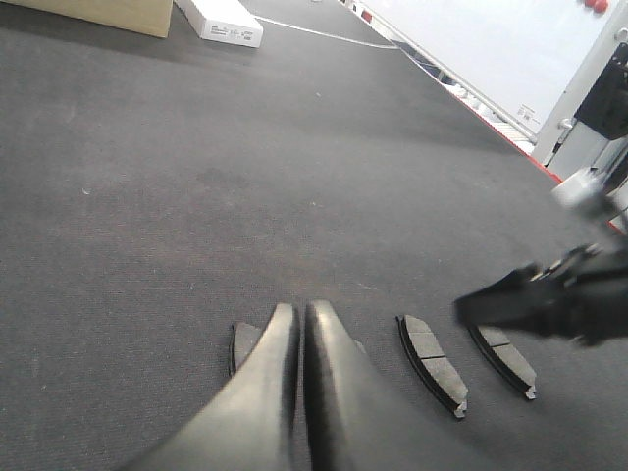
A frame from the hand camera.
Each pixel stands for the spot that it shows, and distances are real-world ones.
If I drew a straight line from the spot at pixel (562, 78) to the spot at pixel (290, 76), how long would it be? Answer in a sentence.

It's about 60.2 cm.

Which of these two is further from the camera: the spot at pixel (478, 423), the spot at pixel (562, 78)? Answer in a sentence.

That's the spot at pixel (562, 78).

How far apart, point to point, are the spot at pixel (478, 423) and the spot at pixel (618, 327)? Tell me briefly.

Roughly 16.2 cm in a straight line.

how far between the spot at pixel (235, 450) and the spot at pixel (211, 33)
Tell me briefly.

Roughly 109.3 cm.

